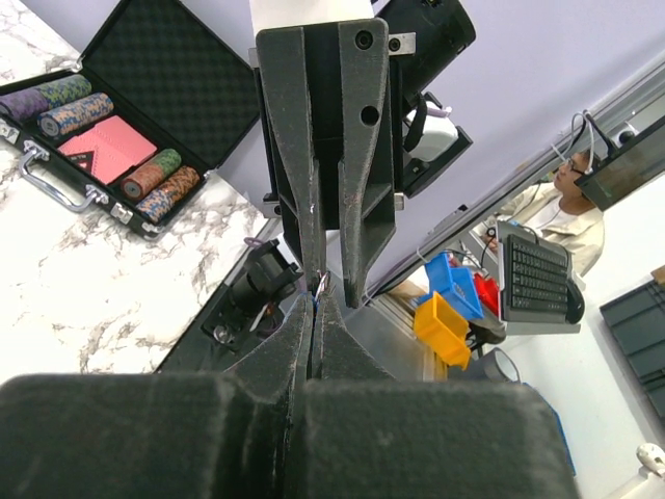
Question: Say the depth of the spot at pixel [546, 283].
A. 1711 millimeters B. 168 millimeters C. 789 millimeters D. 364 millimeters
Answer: C.

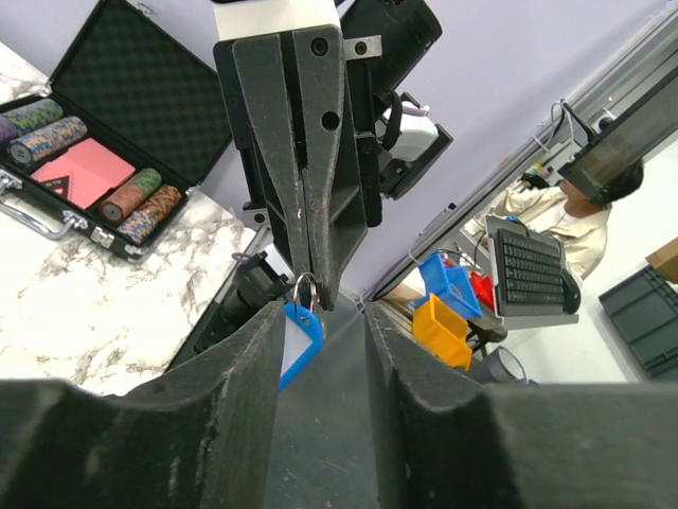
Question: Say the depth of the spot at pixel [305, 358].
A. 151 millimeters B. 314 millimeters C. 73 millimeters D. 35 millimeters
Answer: A.

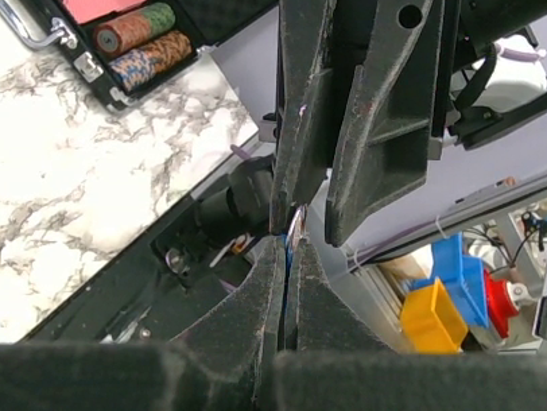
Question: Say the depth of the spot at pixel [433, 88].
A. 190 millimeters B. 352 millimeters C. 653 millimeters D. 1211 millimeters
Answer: A.

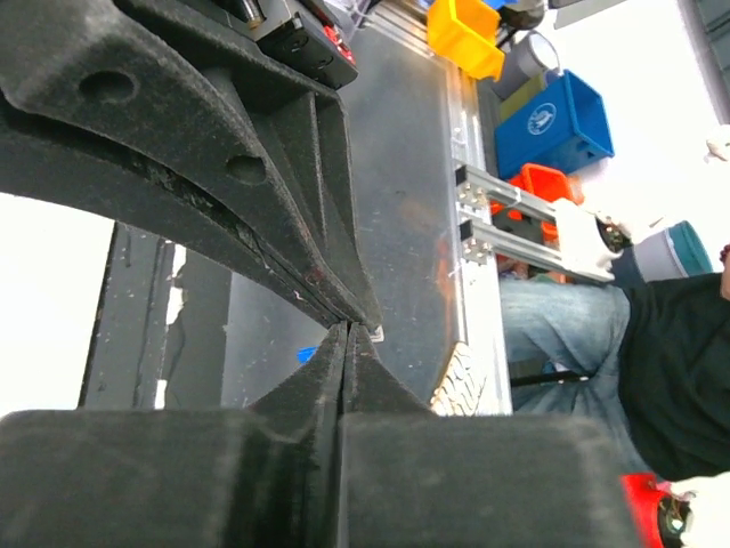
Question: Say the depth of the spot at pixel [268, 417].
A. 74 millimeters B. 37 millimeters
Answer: A.

